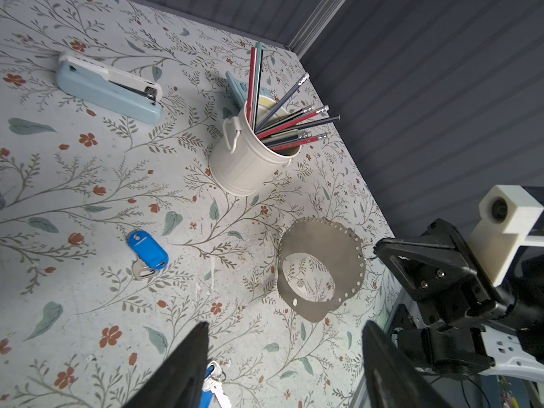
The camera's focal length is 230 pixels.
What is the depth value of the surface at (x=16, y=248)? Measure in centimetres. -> About 21.0 cm
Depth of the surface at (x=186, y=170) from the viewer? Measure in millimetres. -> About 334 mm
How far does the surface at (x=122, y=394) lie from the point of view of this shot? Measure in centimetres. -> About 21.3 cm
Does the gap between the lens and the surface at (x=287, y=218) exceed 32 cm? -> Yes
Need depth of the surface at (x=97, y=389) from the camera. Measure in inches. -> About 8.1 in
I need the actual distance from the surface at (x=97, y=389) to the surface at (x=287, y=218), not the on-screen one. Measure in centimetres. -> About 30.5 cm
